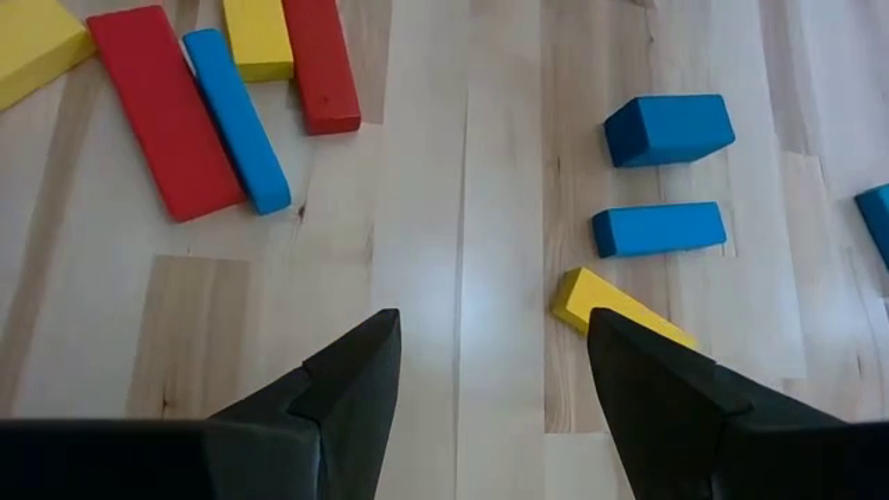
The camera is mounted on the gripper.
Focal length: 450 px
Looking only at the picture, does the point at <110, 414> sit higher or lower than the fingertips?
lower
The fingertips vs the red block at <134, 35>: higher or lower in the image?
lower
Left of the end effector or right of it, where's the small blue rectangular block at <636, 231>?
right
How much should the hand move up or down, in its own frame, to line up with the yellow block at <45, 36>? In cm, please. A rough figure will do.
up 7 cm
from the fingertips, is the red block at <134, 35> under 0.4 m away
yes
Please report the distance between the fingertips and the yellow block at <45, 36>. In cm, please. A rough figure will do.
21 cm
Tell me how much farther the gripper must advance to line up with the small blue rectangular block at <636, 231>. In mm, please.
129 mm
